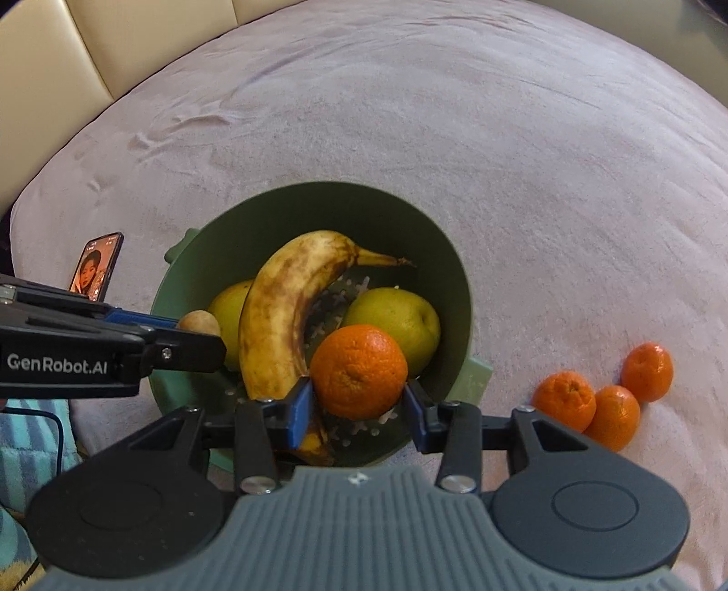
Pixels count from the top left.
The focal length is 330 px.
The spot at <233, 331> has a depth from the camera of 20.9 cm.
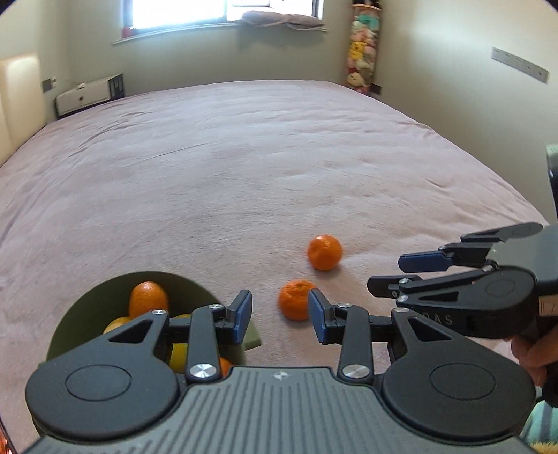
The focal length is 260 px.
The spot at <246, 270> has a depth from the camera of 34.3 cm.
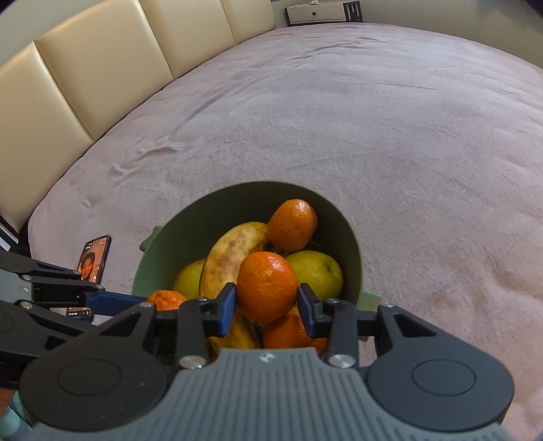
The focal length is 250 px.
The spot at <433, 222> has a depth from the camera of 24.7 cm.
